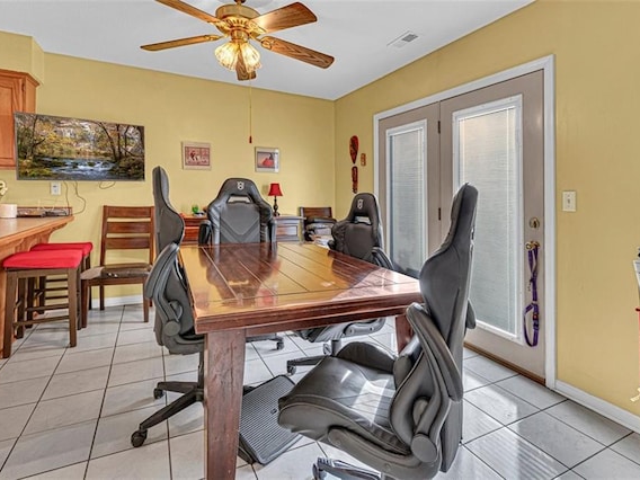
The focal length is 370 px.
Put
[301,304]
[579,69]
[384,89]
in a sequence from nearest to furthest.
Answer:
[301,304], [579,69], [384,89]

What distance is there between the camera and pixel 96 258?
4.09 meters

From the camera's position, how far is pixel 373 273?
184 cm

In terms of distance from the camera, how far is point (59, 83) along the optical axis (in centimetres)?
381

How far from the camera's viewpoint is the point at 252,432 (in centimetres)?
185

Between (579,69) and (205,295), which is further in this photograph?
(579,69)

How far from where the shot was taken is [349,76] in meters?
4.13

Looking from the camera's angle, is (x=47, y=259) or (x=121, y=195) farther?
(x=121, y=195)

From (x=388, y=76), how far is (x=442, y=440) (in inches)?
149

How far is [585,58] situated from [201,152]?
3.77 m

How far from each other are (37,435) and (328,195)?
402cm

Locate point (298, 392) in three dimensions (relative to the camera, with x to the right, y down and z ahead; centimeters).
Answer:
(-7, 48, 118)

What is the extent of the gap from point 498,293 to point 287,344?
1703 mm

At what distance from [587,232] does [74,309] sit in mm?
3624

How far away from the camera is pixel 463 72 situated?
2.98m

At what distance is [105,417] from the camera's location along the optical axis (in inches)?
80.4

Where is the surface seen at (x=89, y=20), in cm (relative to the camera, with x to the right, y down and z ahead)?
(-184, -176, 304)

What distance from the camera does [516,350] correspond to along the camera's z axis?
8.45 ft

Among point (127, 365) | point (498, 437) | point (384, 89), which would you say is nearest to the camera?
point (498, 437)

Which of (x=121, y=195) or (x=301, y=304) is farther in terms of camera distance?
(x=121, y=195)

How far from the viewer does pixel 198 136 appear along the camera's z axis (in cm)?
445

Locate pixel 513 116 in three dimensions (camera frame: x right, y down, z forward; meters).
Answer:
(1.36, -0.87, 2.57)

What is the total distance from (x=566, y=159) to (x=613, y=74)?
492mm
